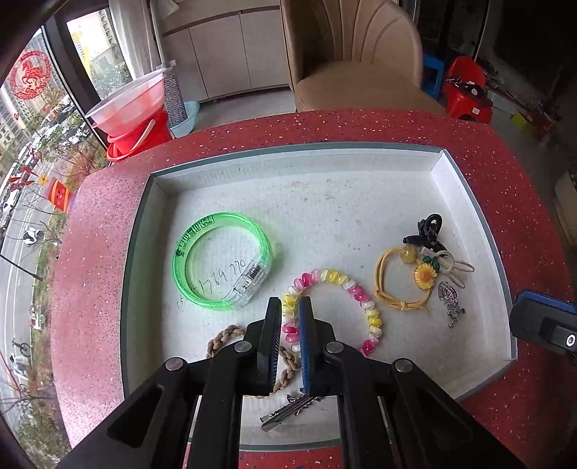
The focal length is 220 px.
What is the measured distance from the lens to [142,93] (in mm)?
519

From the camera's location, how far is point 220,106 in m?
1.210

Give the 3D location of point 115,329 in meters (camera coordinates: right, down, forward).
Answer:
(-0.161, 0.076, 0.146)

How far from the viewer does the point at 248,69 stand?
1.029m

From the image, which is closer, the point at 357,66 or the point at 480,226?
the point at 480,226

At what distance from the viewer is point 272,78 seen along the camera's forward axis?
1125mm

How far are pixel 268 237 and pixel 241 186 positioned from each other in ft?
0.198

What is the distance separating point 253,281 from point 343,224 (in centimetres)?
8.3

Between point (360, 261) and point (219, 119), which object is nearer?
point (360, 261)

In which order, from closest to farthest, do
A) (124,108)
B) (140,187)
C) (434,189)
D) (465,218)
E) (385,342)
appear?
(385,342), (465,218), (434,189), (140,187), (124,108)

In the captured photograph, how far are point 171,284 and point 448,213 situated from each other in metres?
0.261

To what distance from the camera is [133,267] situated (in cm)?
14.0

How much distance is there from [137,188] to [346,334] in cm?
26.8

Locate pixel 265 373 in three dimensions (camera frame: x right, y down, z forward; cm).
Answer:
(-0.9, 4.6, 7.0)

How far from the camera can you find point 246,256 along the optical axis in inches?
6.54

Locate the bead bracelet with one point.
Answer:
[355,292]

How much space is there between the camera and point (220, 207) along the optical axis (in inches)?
7.34

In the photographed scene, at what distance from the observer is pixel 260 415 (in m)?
0.119
